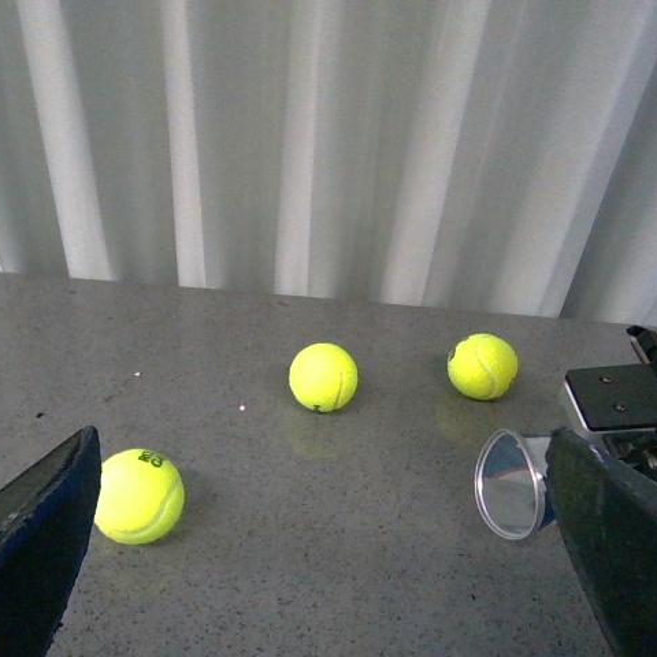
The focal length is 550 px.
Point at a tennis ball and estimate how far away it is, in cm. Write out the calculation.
Location: (140, 503)
Endpoints: (134, 544), (148, 450)
Size in pixels = √((148 - 134)² + (544 - 450)²) = 95 px
Actual size ≈ 6.5 cm
Distance = focal length × actual size / size in pixels = 550 × 6.5 / 95 = 37.6 cm
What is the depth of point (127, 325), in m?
0.670
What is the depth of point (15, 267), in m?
0.783
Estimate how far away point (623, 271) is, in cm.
71.3
